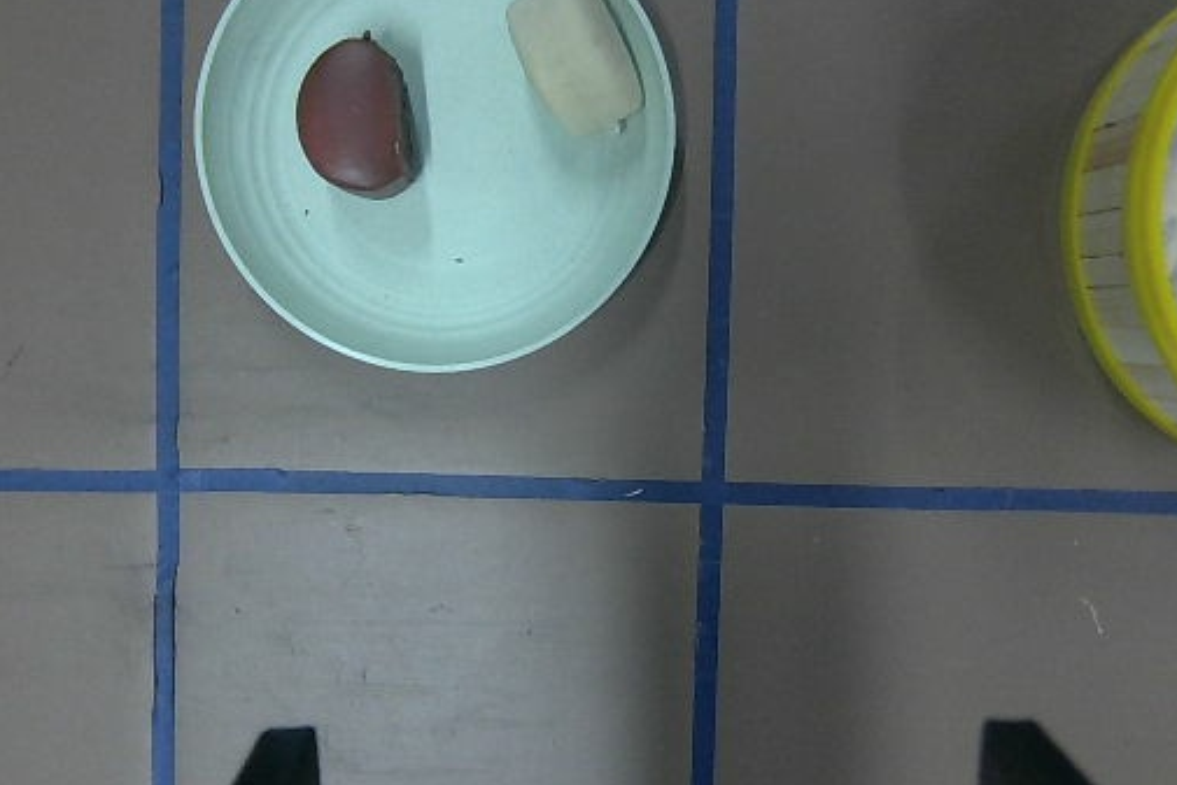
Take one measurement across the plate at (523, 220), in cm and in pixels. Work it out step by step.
True size ≈ 20.1 cm
Edge pixels: (196, 130), (674, 130)
Size in pixels = 674 - 196 = 478 px
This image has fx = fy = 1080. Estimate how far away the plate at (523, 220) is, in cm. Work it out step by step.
Depth = focal length * true size / size in pixels = 1080 * 20.1 / 478 = 45.4 cm
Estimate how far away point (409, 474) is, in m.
0.479
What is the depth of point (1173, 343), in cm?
41.1
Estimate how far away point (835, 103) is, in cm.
47.1
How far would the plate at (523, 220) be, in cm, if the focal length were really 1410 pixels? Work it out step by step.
Depth = focal length * true size / size in pixels = 1410 * 20.1 / 478 = 59.3 cm
